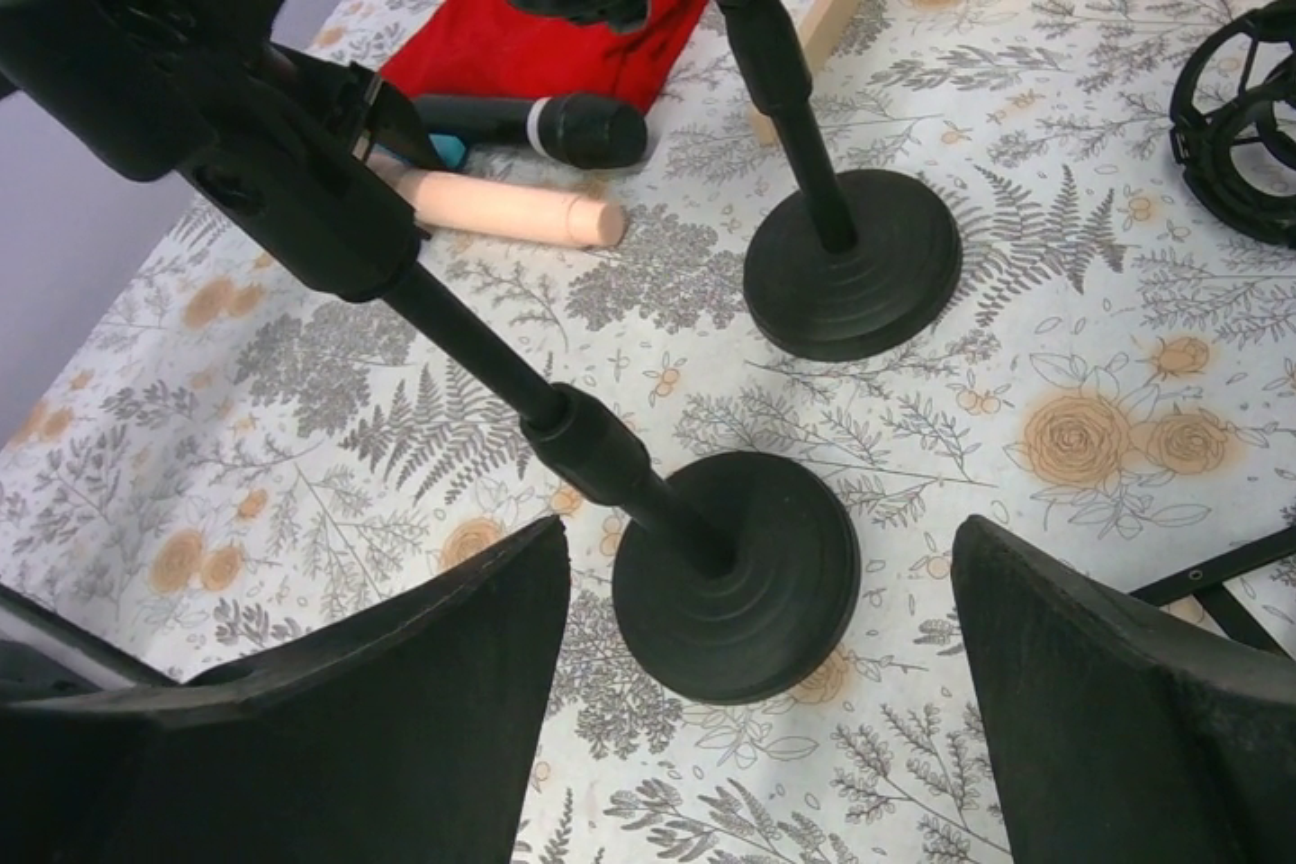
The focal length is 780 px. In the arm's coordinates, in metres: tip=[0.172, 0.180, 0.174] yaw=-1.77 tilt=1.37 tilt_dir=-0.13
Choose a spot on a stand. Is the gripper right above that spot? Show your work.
Stand: at (737, 571)
Going straight down, the gripper lands at: (911, 692)
Error right in the image ≈ -0.064 m
Error up in the image ≈ 0.048 m
Image right, in the arm's axes = (cos(yaw), sin(yaw)) = (cos(-1.77), sin(-1.77)) = (-0.198, -0.980)
Image up, in the arm's axes = (-sin(yaw), cos(yaw)) = (0.980, -0.198)
Move = error right × image right + error up × image up = -0.064 × (-0.198, -0.980) + 0.048 × (0.980, -0.198) = (0.060, 0.053) m
Target = tip + move = (0.172, 0.180) + (0.060, 0.053) = (0.232, 0.233) m
Distance to move = √(0.060² + 0.053²) = 0.080 m
Lined up (within 0.02 m)? 0.080 ≥ 0.02, so no
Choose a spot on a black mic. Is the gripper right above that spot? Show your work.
Black mic: at (584, 126)
Going straight down, the gripper lands at: (911, 692)
Error right in the image ≈ -0.157 m
Error up in the image ≈ 0.322 m
Image right, in the arm's axes = (cos(yaw), sin(yaw)) = (cos(-1.77), sin(-1.77)) = (-0.198, -0.980)
Image up, in the arm's axes = (-sin(yaw), cos(yaw)) = (0.980, -0.198)
Move = error right × image right + error up × image up = -0.157 × (-0.198, -0.980) + 0.322 × (0.980, -0.198) = (0.347, 0.090) m
Target = tip + move = (0.172, 0.180) + (0.347, 0.090) = (0.519, 0.270) m
Distance to move = √(0.347² + 0.090²) = 0.358 m
Lined up (within 0.02 m)? 0.358 ≥ 0.02, so no
